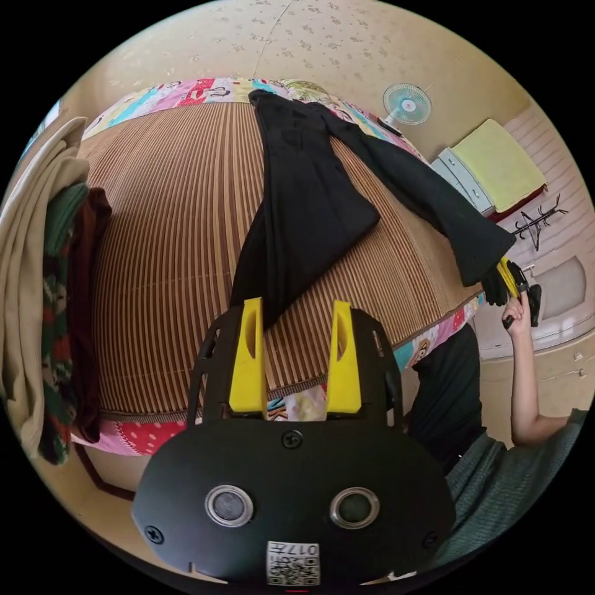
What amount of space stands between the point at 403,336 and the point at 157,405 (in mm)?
325

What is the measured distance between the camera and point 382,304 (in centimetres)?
24.2

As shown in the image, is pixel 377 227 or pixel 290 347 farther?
pixel 377 227

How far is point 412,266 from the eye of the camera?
30.1cm

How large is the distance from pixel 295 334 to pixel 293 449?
0.144 meters

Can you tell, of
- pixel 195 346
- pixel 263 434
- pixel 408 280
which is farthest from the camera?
pixel 408 280

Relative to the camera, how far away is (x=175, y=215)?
0.167 m

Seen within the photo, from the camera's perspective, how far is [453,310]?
32.1 cm

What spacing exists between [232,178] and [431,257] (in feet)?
1.465

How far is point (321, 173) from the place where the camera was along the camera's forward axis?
265 millimetres

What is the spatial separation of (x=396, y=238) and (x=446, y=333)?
0.796 feet

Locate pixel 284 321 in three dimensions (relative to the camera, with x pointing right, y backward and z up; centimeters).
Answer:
(-1.6, -18.6, -2.0)

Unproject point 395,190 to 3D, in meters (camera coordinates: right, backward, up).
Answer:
(0.252, -0.364, 0.298)

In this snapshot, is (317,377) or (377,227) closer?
(317,377)

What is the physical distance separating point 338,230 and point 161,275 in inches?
9.17

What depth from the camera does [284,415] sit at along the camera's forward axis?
174 millimetres

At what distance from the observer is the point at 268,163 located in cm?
23.0

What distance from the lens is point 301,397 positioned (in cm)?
18.0

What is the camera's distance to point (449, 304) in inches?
12.46

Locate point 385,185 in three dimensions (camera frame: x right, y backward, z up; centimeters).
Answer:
(22.9, -37.1, 31.4)

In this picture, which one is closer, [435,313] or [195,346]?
[195,346]

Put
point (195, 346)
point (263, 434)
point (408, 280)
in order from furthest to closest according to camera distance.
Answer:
1. point (408, 280)
2. point (195, 346)
3. point (263, 434)

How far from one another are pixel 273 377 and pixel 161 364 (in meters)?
0.112
